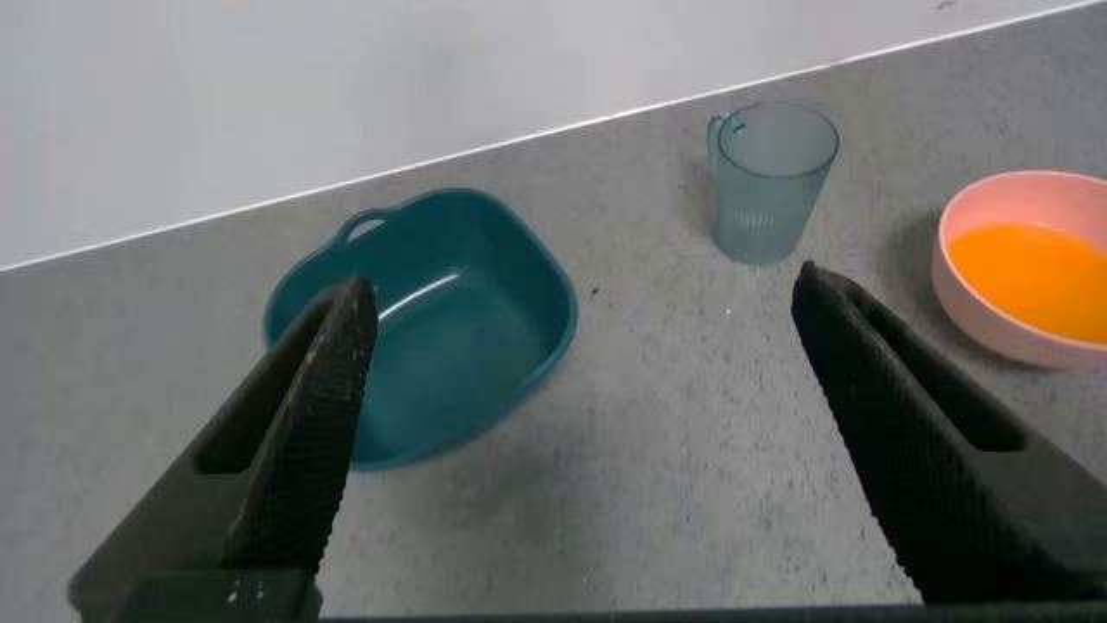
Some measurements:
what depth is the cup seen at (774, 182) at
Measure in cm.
38.7 cm
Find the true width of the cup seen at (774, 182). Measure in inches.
3.0 in
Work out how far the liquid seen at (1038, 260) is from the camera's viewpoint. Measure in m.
0.400 m
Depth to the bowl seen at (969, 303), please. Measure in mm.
357 mm
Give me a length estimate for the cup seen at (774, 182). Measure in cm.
12.6 cm
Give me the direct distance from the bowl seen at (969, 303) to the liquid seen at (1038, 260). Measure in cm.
10.0 cm
